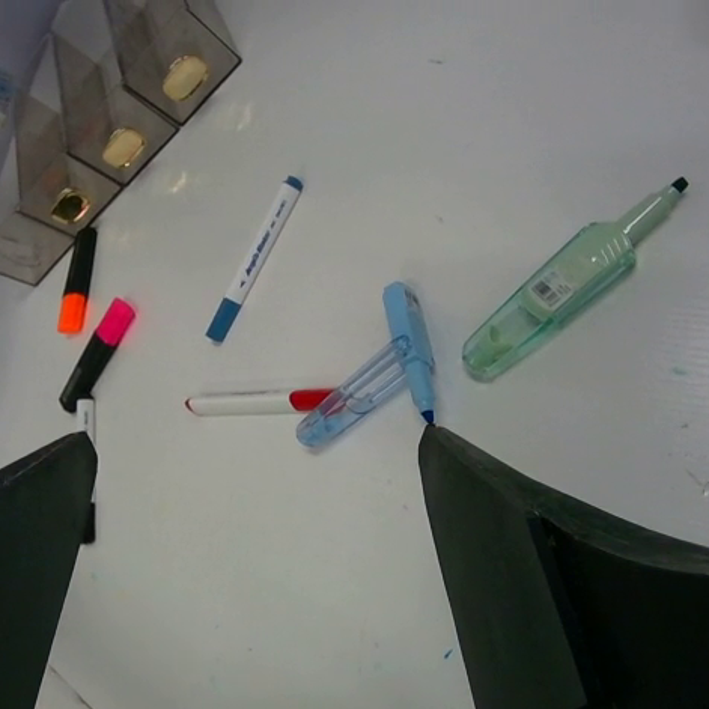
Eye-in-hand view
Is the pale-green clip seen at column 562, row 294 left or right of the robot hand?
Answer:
right
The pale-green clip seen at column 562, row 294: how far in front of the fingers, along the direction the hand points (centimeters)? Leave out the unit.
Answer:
10.6
